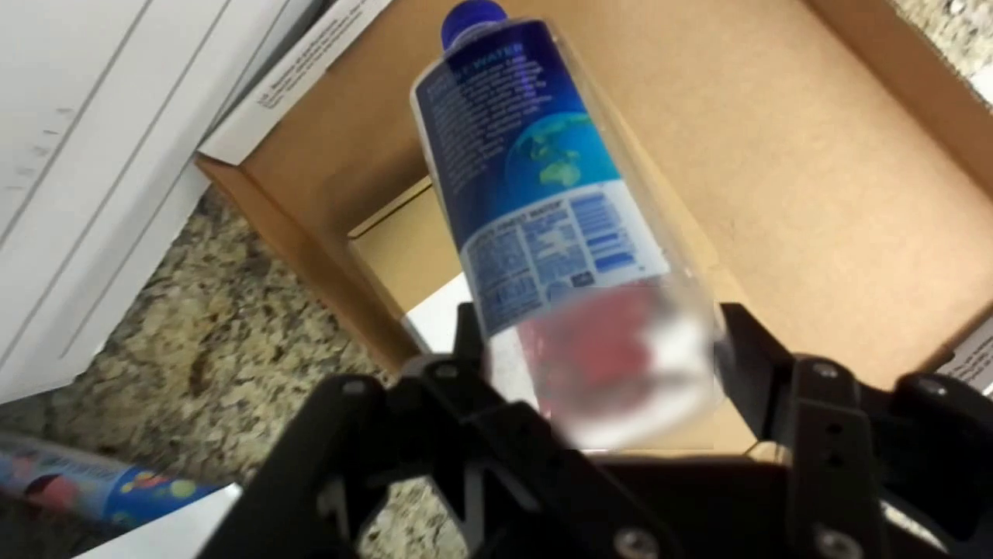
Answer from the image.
1. How far back from the lens is the labelled bottle at (601, 324)?
(A) 13.6 cm
(B) 7.1 cm
A
2. Which of the blue label at (549, 230) or the shallow brown cardboard tray at (818, 152) is the shorter distance from the camera?
(A) the shallow brown cardboard tray
(B) the blue label
B
3. Does a 2 cm opening suffice to grasp the blue label at (549, 230) across its width?
(A) Yes
(B) No
B
